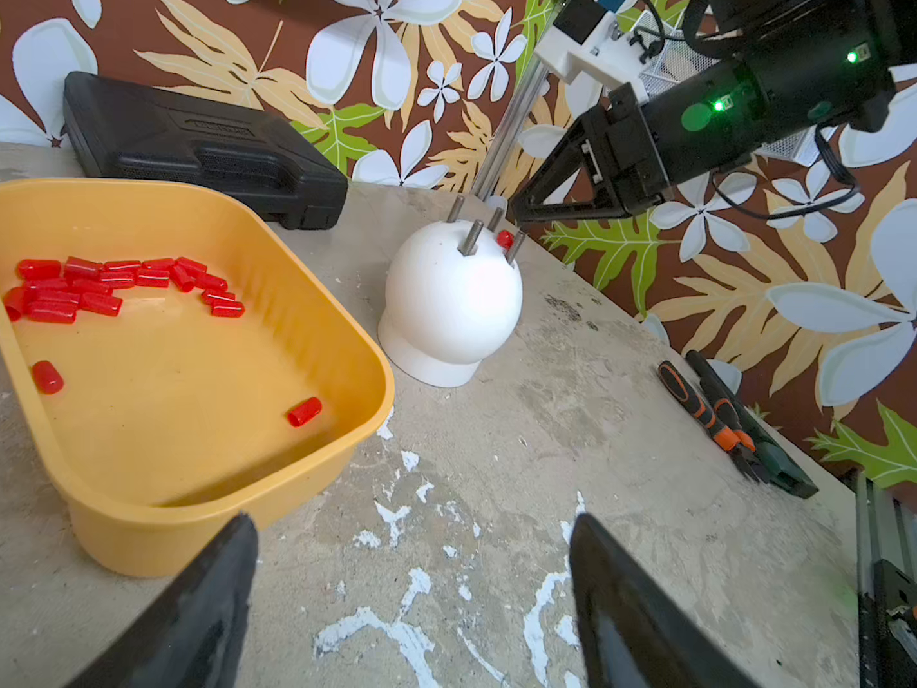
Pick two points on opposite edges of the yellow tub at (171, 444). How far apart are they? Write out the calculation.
Real size ≈ 16.6 cm
Opposite edges: (21, 407), (312, 274)
Size in the image = √((312 − 21)² + (407 − 274)²) = 320 px
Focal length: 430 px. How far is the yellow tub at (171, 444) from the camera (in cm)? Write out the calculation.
Distance = focal length × real size ÷ size in the image = 430 × 16.6 ÷ 320 = 22.3 cm
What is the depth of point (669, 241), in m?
0.721
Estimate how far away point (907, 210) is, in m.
0.526
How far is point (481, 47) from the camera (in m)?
0.747
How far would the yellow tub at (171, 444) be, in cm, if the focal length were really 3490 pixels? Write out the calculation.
Distance = focal length × real size ÷ size in the image = 3490 × 16.6 ÷ 320 = 181.0 cm
